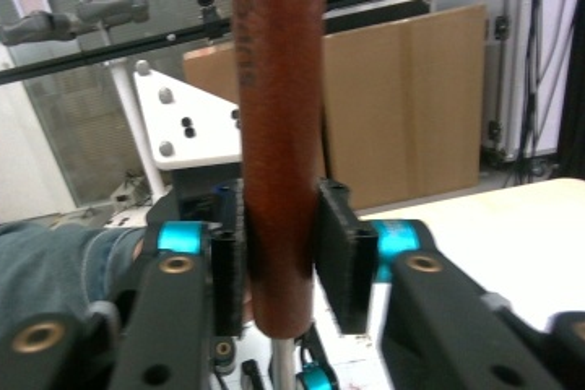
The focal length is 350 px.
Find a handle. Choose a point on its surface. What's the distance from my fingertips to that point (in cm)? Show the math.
Where the fingertips would meet: at (270, 214), depth ≈ 11.2 cm
Handle: at (280, 163), depth ≈ 8.3 cm
Ahead = object depth - fingertip depth = 8.3 - 11.2 = -2.9 cm
Right of the fingertips ≈ 0.0 cm
Down from the fingertips ≈ -1.4 cm
Distance = sqrt(ahead^2 + right^2 + down^2) = sqrt((-2.9)^2 + 0.0^2 + (-1.4)^2) = 3.2 cm
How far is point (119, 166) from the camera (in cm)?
270.7
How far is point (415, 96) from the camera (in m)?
1.684
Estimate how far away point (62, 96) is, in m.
2.507
